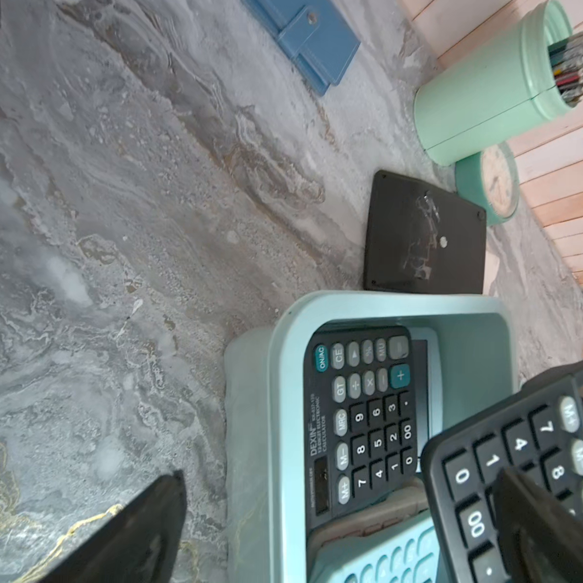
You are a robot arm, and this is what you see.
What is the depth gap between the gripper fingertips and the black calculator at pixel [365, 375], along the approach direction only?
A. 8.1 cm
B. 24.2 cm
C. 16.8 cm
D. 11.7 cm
D
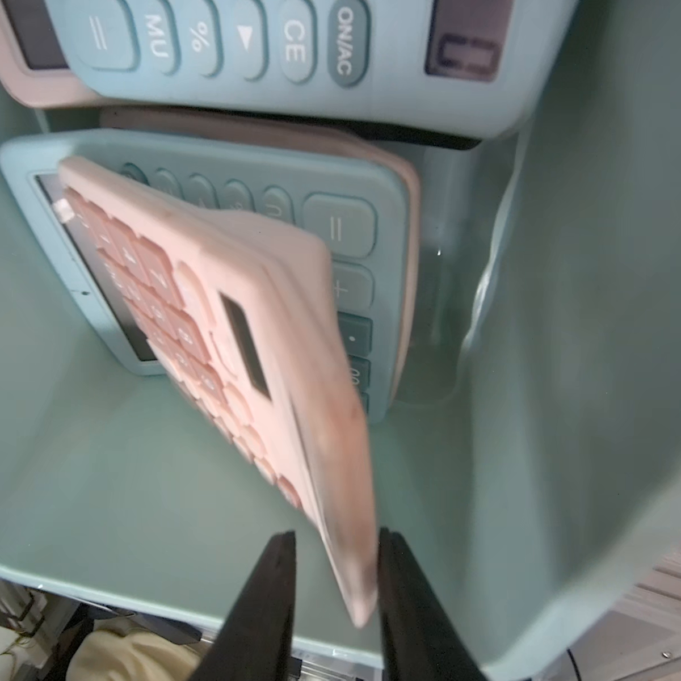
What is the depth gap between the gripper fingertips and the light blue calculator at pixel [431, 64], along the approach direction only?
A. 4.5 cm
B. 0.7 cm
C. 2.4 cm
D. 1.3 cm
A
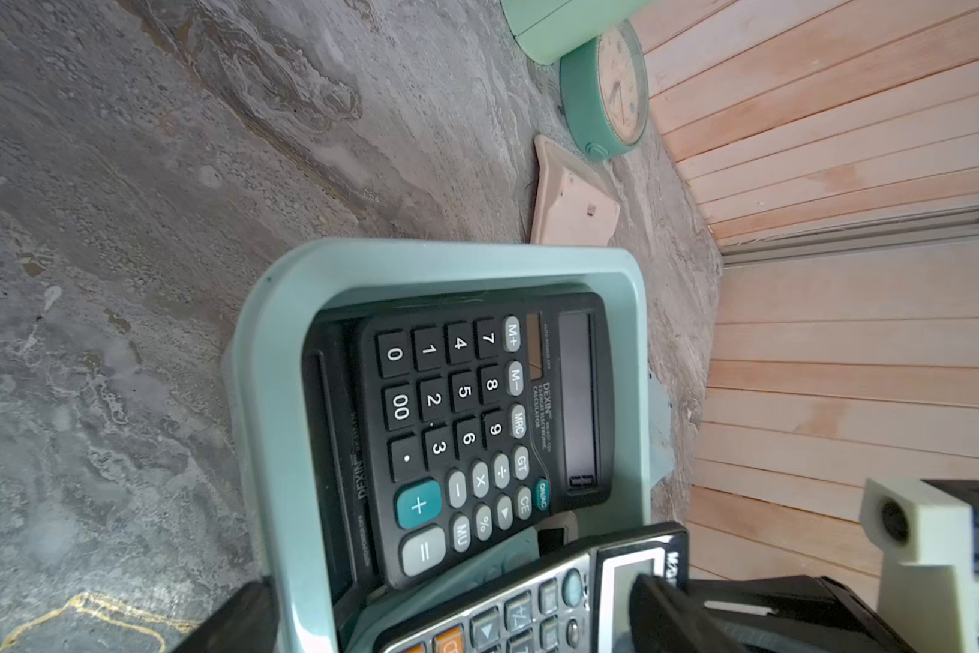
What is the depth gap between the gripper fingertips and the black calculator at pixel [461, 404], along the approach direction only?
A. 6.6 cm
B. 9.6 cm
B
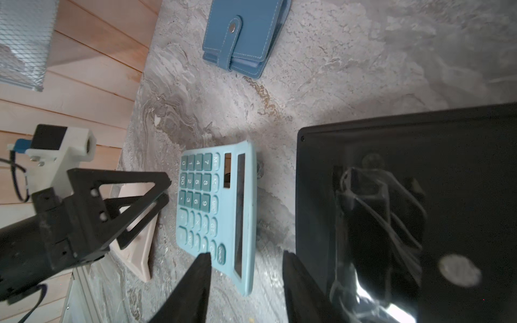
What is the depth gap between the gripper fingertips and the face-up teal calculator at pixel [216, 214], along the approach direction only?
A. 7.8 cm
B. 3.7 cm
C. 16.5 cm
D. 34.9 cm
A
